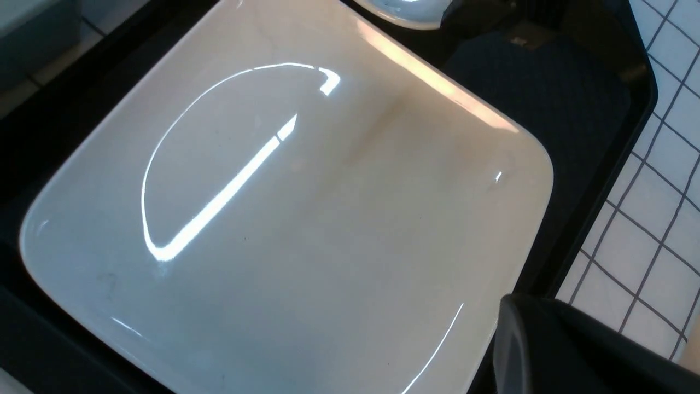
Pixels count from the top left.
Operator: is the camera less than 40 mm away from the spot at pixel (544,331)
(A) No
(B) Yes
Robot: A
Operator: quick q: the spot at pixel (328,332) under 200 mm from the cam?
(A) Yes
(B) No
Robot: B
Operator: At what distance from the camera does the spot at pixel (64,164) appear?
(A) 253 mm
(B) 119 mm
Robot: A
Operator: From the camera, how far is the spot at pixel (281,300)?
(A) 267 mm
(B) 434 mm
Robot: A
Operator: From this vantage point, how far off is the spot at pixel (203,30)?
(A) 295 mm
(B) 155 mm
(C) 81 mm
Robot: A
